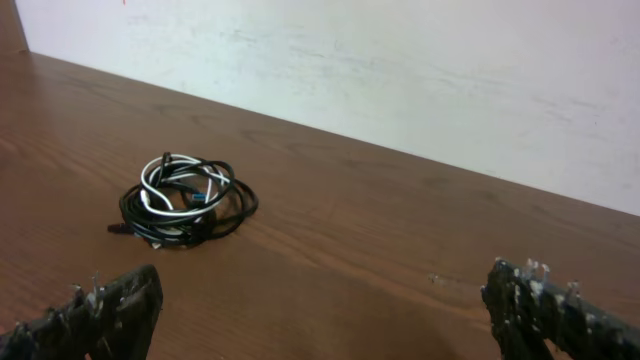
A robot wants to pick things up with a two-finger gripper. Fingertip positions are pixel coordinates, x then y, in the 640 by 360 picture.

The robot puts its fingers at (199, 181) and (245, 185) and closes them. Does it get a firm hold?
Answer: No

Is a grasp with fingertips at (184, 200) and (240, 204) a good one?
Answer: Yes

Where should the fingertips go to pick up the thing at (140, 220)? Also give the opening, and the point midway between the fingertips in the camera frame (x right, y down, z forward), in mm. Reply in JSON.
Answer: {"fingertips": [[182, 204], [243, 197]], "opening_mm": 70, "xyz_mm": [-123, 26, 386]}

